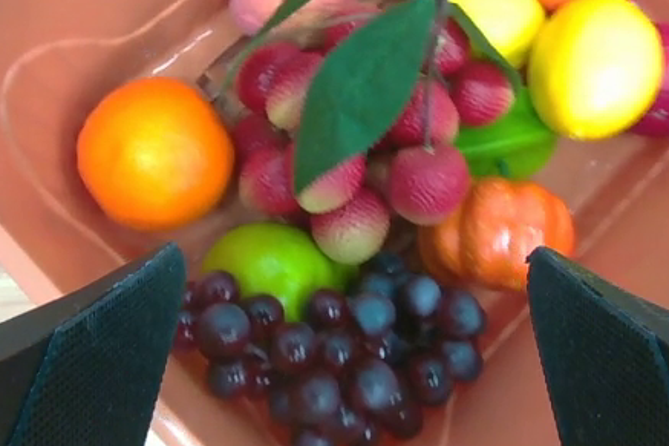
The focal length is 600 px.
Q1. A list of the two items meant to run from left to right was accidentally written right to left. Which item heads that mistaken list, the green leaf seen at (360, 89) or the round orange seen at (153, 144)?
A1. The green leaf

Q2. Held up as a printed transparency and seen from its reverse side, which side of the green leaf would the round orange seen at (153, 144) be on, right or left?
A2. Right

